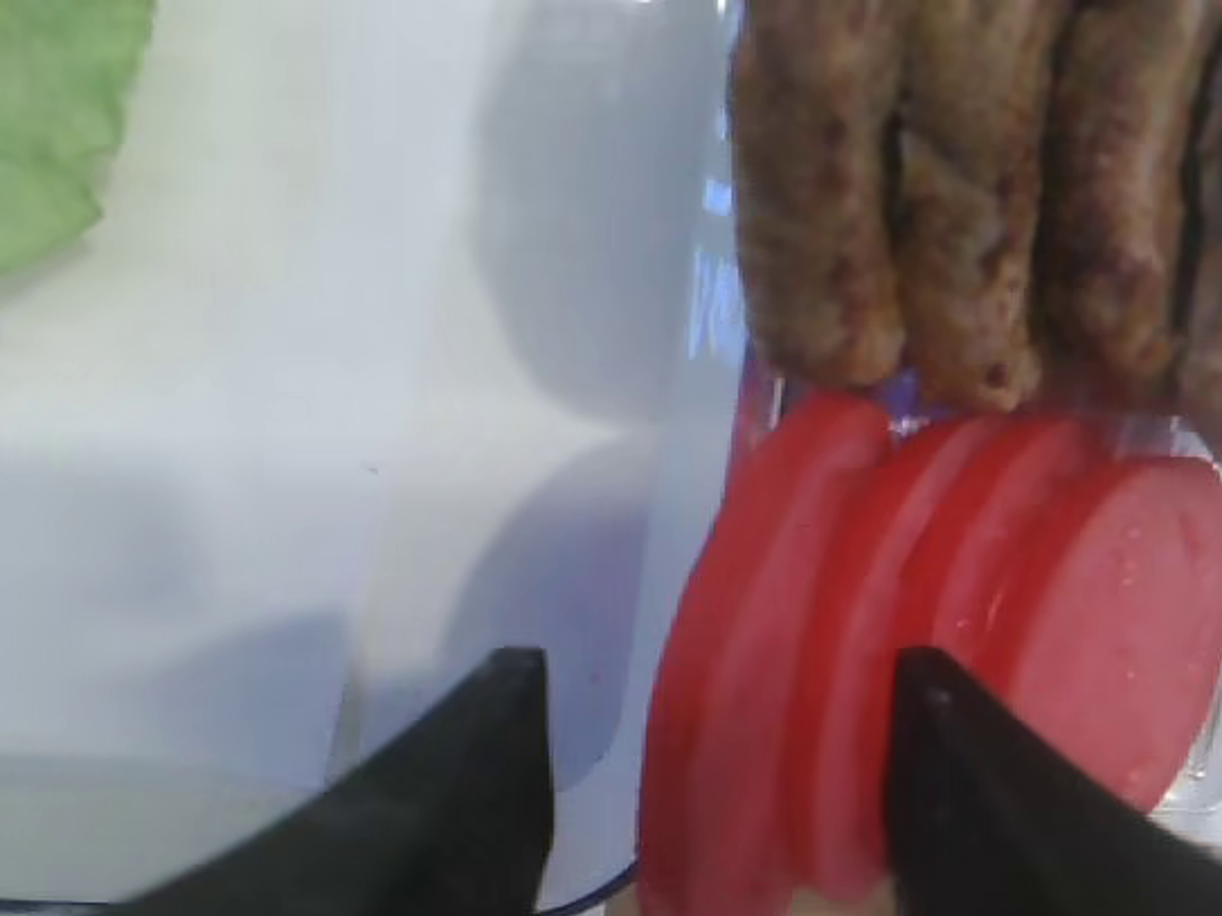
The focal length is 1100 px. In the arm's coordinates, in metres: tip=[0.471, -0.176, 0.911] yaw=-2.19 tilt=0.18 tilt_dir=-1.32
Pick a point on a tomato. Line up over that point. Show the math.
Tomato: at (838, 710)
Spot straight below the gripper: (715, 705)
Gap right in the image: about 0.018 m
Gap up in the image: about -0.008 m
Image right, in the arm's axes = (cos(yaw), sin(yaw)) = (cos(-2.19), sin(-2.19)) = (-0.580, -0.814)
Image up, in the arm's axes = (-sin(yaw), cos(yaw)) = (0.814, -0.580)
Move = gap right * image right + gap up * image up = 0.018 * (-0.580, -0.814) + (-0.008) * (0.814, -0.580) = (-0.017, -0.010) m
New position = tip + move = (0.471, -0.176) + (-0.017, -0.010) = (0.454, -0.186) m
Length of the move = sqrt((-0.017)^2 + (-0.010)^2) = 0.01972 m
Already lined up (within 0.02 m)? 0.01972 < 0.02, so yes
